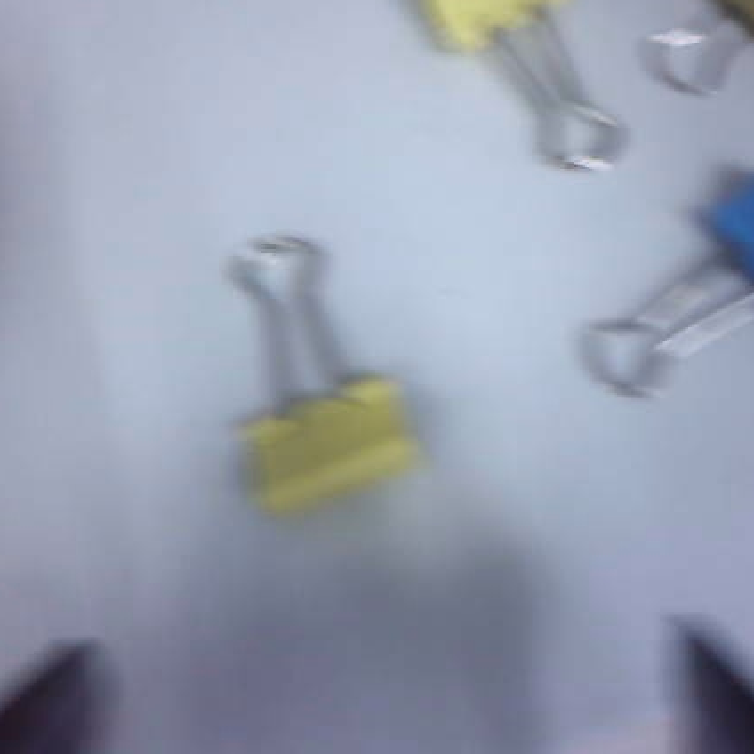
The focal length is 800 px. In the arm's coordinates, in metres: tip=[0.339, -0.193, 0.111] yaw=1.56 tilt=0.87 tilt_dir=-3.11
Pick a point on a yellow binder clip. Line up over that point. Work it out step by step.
Yellow binder clip: at (326, 447)
Spot straight below the gripper: (408, 649)
Error right in the image ≈ -0.013 m
Error up in the image ≈ 0.030 m
Image right, in the arm's axes = (cos(yaw), sin(yaw)) = (cos(1.56), sin(1.56)) = (0.011, 1.000)
Image up, in the arm's axes = (-sin(yaw), cos(yaw)) = (-1.000, 0.011)
Move = error right × image right + error up × image up = -0.013 × (0.011, 1.000) + 0.030 × (-1.000, 0.011) = (-0.030, -0.013) m
Goal = tip + move = (0.339, -0.193) + (-0.030, -0.013) = (0.309, -0.206) m
Distance to move = √((-0.030)² + (-0.013)²) = 0.033 m
Lined up already (within 0.02 m)? 0.033 ≥ 0.02, so no
